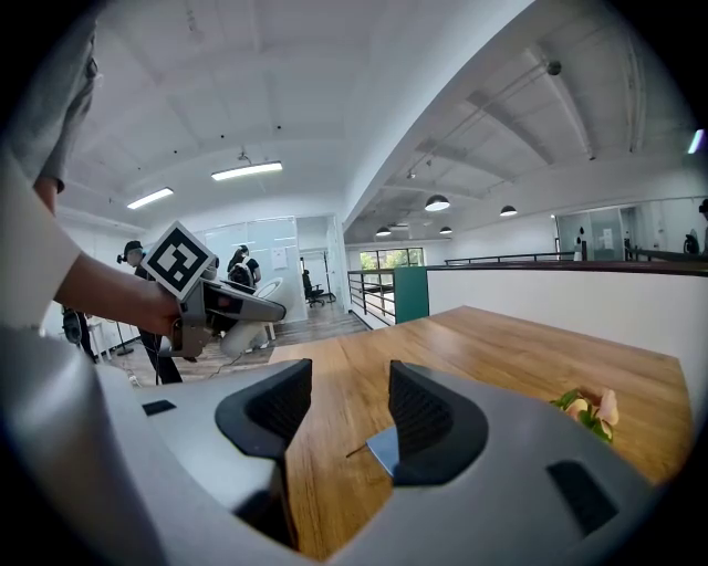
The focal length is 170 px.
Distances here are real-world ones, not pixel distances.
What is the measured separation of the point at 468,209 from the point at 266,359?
7917 millimetres

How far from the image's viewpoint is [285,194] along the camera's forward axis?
344.4 centimetres

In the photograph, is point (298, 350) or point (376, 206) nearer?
point (298, 350)

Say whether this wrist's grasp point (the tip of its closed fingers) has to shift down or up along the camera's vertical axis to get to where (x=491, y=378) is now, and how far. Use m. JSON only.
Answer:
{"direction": "down", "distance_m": 0.190}

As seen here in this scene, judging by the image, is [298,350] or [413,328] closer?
[298,350]

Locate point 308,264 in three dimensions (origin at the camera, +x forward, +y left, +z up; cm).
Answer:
(550.5, 159.3, 49.9)

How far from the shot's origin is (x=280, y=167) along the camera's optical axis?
2333mm

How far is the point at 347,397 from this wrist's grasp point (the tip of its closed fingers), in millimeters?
321

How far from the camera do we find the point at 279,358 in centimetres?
53.6

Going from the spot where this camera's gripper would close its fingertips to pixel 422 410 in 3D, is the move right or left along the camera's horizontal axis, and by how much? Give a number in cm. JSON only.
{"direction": "right", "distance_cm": 3.9}

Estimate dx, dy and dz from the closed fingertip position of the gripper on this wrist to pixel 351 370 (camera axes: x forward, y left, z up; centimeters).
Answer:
(33.6, 0.4, -21.0)

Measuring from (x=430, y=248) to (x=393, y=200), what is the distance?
239.9cm

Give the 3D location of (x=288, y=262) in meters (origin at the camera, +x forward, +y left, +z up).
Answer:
(3.552, 1.494, 0.378)

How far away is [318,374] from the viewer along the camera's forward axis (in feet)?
1.440

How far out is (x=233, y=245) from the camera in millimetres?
3247

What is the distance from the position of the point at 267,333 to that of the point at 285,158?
3.601 m

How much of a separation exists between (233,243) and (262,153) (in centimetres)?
204.1

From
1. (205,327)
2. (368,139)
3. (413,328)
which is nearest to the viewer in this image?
(205,327)

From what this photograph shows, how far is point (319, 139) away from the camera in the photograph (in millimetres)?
2571

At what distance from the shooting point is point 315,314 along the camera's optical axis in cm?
406.0

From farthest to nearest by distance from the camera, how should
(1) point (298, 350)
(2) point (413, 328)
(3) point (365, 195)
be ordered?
(3) point (365, 195) > (2) point (413, 328) > (1) point (298, 350)

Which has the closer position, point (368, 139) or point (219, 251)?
point (368, 139)

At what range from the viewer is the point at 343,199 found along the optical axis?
3.679 meters

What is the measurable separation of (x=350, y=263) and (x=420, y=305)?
438.5 cm

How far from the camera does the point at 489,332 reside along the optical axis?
52.0cm

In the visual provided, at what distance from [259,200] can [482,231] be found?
739.5 centimetres

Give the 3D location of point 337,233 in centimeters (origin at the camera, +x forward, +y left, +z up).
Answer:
(379.5, 39.9, 106.9)
